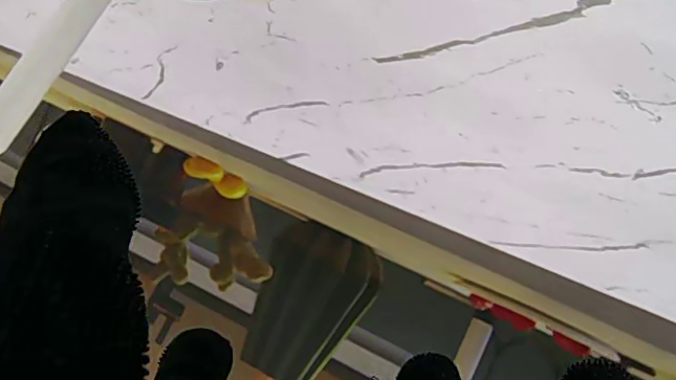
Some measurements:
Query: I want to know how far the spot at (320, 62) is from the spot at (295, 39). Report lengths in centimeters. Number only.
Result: 1.7
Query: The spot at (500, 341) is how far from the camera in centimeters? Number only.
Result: 62.9
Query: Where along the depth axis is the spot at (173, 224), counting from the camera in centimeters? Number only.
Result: 69.6
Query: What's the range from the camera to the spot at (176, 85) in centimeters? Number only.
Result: 40.3
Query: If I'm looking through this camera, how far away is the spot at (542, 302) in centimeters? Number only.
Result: 63.5
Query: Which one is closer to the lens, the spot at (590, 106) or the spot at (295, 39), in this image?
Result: spot at (590, 106)
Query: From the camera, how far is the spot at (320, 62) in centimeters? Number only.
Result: 28.2
